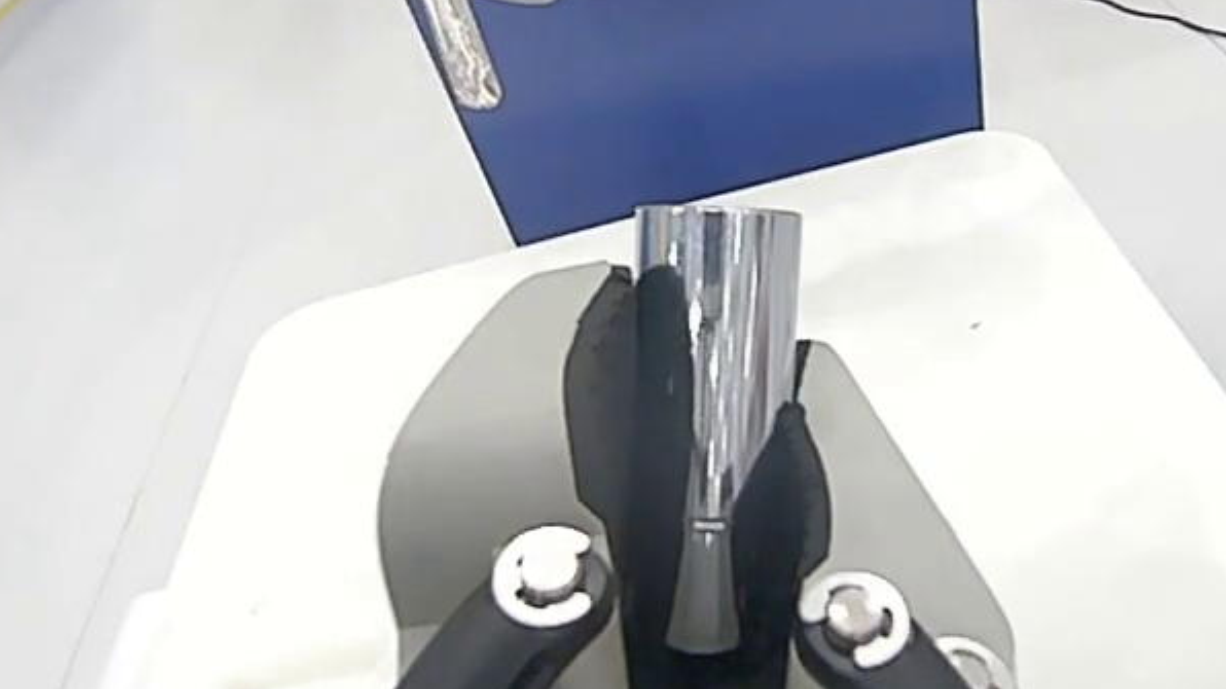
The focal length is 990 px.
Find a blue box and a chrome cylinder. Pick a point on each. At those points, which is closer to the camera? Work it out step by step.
Blue box: pixel (766, 3), depth ~ 71.3 cm
Chrome cylinder: pixel (739, 260), depth ~ 11.6 cm
Compare the depths: 11.6 < 71.3
Closer to the camera: chrome cylinder
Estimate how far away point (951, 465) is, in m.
0.507
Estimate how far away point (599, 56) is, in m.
0.736
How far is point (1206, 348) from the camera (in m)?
1.320
